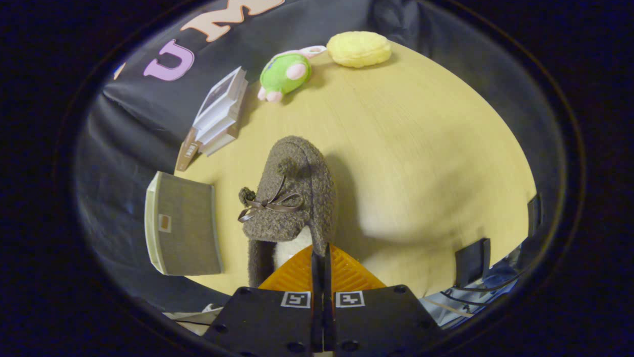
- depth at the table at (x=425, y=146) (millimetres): 209
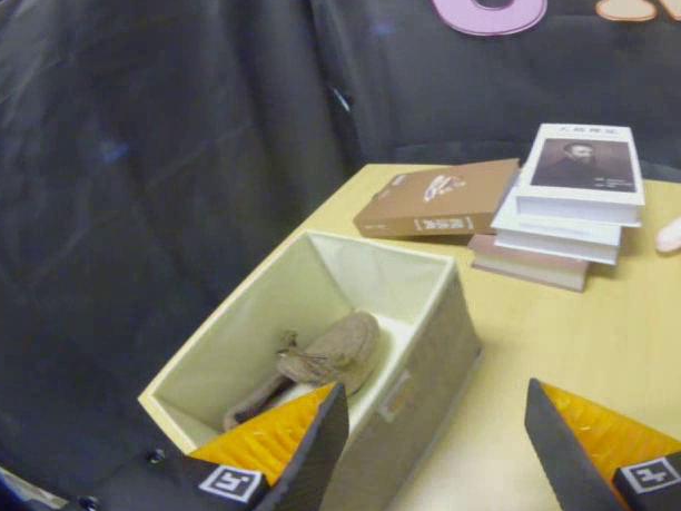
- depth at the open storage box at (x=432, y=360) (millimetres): 286
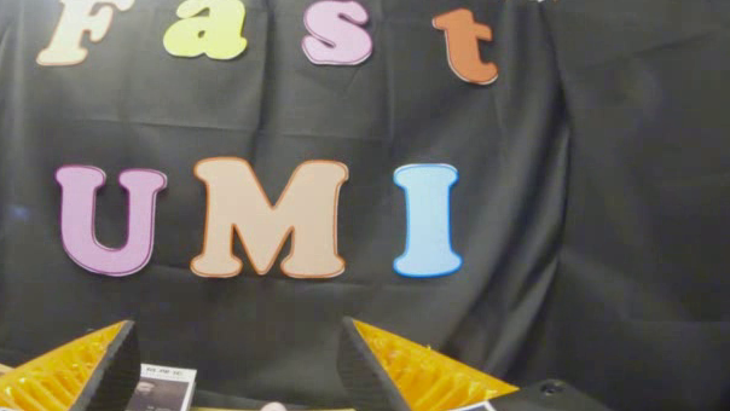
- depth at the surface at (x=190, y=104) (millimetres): 930
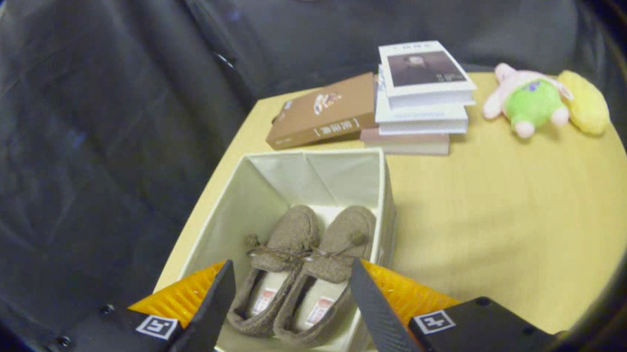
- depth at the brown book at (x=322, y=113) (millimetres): 510
